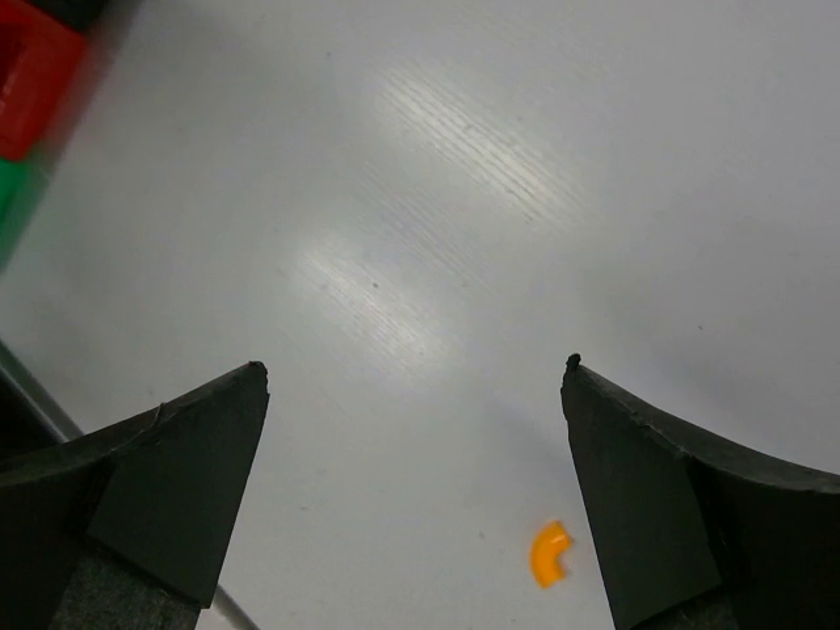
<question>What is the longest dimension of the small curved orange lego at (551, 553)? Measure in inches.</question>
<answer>1.8</answer>
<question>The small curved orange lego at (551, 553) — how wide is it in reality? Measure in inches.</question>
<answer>0.9</answer>
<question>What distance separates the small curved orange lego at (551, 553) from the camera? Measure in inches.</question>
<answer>12.9</answer>
